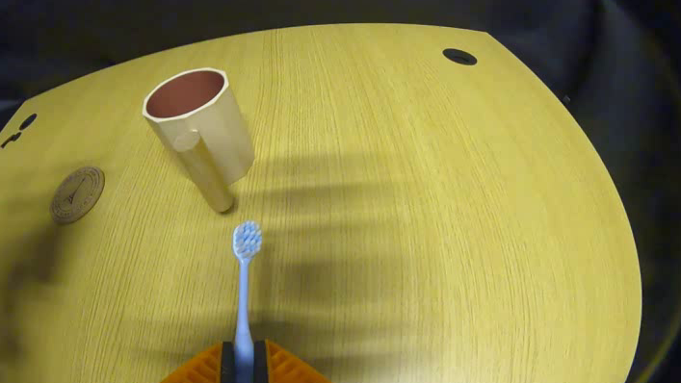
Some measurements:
point x=123, y=213 depth from viewpoint = 26 centimetres
point x=255, y=327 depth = 20 centimetres
point x=182, y=195 distance from viewpoint = 27 centimetres
front-most of point x=71, y=123, point x=114, y=285 = Point x=114, y=285
